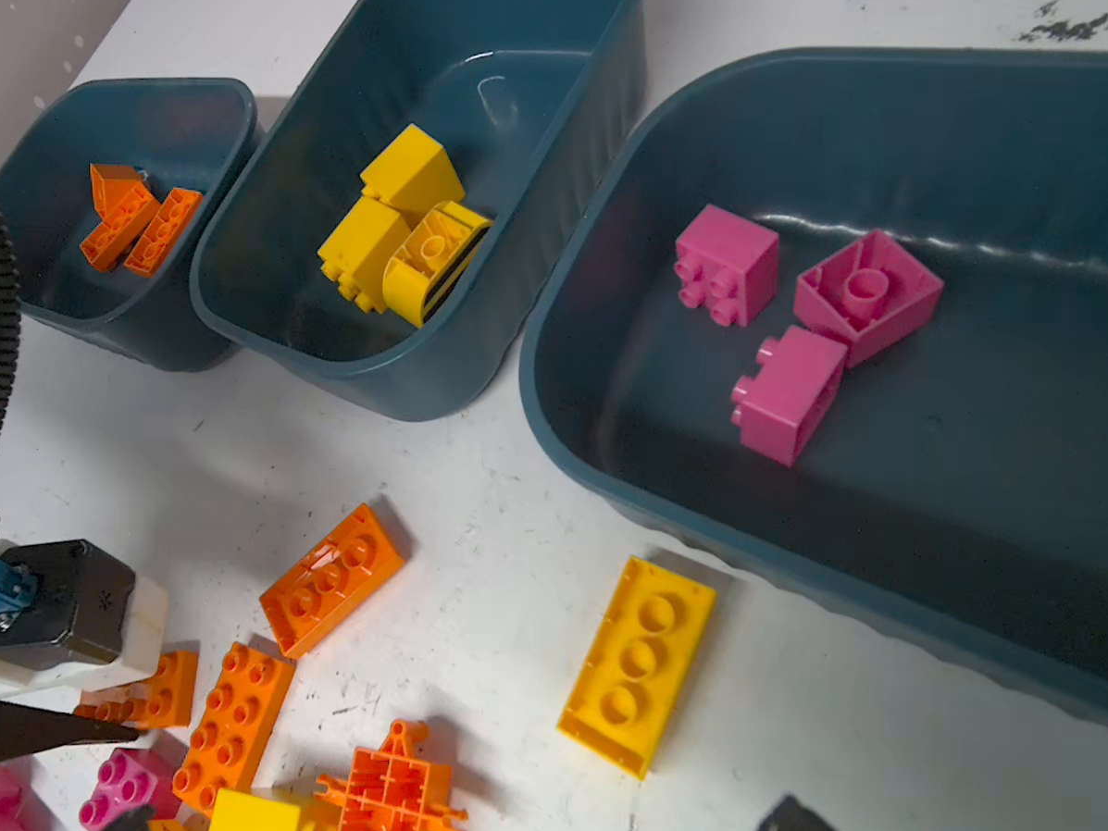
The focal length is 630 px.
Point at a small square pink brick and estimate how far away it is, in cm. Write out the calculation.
Location: (780, 398)
Edges: (758, 373), (824, 414)
Span in the image = sqrt((824 - 758)^2 + (414 - 373)^2) = 78 px
Physical span ≈ 2.5 cm
Depth = focal length * physical span / span in the image = 630 * 2.5 / 78 = 20.2 cm
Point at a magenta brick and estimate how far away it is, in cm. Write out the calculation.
Location: (867, 298)
Edges: (840, 252), (895, 342)
Span in the image = sqrt((895 - 840)^2 + (342 - 252)^2) = 105 px
Physical span ≈ 3.6 cm
Depth = focal length * physical span / span in the image = 630 * 3.6 / 105 = 21.6 cm
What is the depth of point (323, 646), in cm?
27.7
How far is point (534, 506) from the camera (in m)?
0.263
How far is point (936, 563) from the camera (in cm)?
19.9
